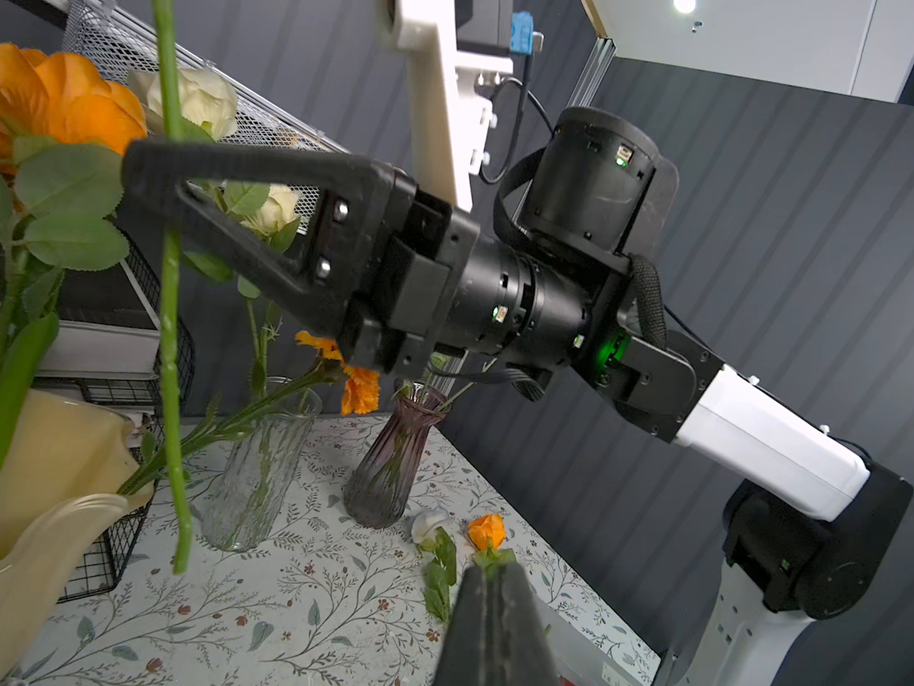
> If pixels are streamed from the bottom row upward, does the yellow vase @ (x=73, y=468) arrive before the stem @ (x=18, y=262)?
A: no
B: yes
B
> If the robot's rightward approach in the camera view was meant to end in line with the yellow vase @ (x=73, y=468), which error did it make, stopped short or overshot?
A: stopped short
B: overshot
B
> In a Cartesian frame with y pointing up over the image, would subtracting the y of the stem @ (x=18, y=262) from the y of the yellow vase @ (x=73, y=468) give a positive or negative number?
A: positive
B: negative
B
